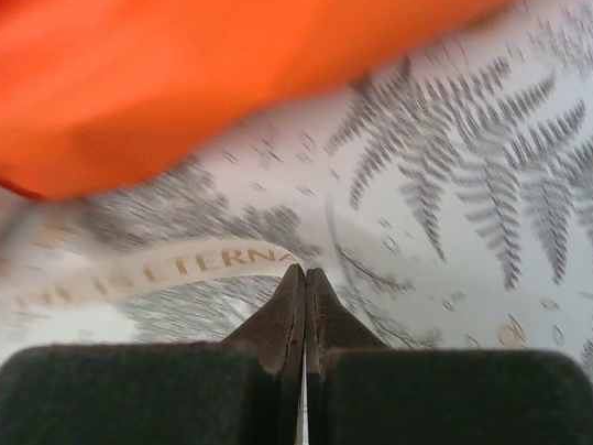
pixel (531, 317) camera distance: 6.7 in.
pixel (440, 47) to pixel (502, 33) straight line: 1.2 in.
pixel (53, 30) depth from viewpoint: 6.2 in.
